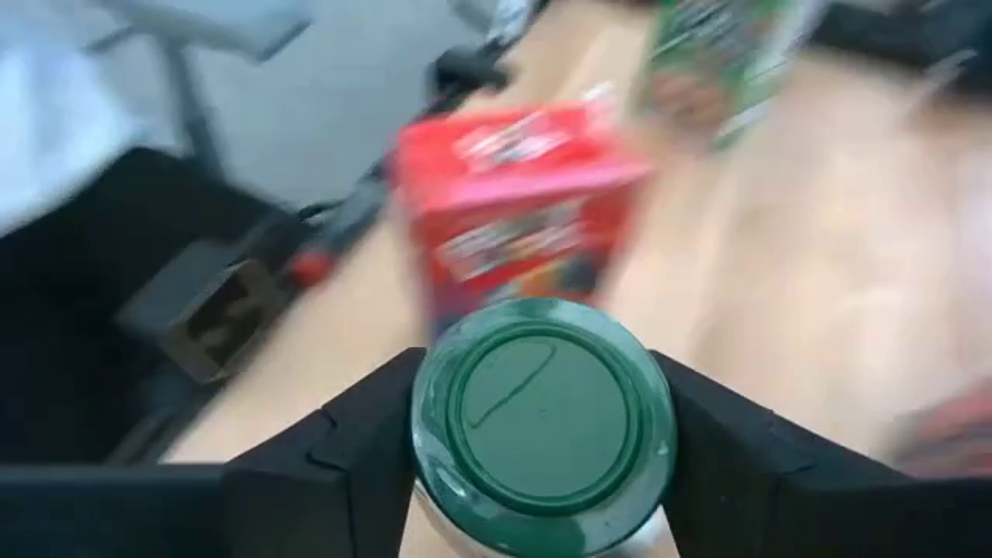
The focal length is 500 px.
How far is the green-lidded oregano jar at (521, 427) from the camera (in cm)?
8.2
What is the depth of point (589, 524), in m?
0.075
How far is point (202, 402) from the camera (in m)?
0.228
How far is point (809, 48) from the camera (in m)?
0.421
